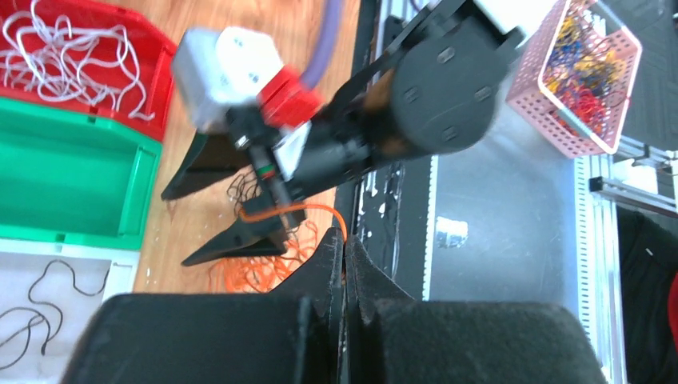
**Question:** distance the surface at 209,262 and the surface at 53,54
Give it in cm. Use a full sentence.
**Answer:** Going straight from the surface at 209,262 to the surface at 53,54 covers 27.7 centimetres.

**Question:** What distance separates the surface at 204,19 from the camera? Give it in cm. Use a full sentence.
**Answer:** Relative to the camera, the surface at 204,19 sits at a depth of 46.1 centimetres.

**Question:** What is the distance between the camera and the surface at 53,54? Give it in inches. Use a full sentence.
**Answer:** Along the camera's viewing axis, the surface at 53,54 is 14.2 inches out.

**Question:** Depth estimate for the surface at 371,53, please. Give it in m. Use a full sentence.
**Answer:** The z-distance from the camera to the surface at 371,53 is 0.555 metres.

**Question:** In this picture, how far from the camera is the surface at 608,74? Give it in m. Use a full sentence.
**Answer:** The depth of the surface at 608,74 is 0.704 metres.

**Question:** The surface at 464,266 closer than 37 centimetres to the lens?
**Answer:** no

